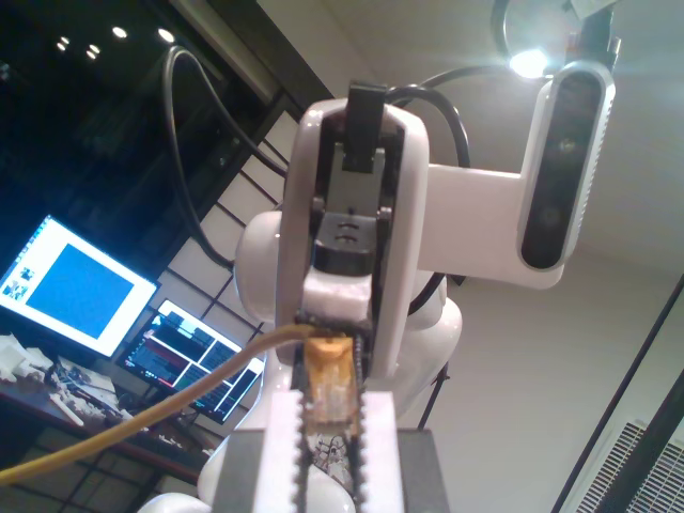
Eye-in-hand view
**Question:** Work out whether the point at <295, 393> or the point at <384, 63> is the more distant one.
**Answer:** the point at <384, 63>

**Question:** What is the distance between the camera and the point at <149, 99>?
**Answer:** 10.9ft

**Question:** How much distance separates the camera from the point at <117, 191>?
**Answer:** 10.8ft

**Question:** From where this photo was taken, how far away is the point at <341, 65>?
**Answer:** 11.2ft

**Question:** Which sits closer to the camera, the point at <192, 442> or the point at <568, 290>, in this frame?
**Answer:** the point at <192, 442>

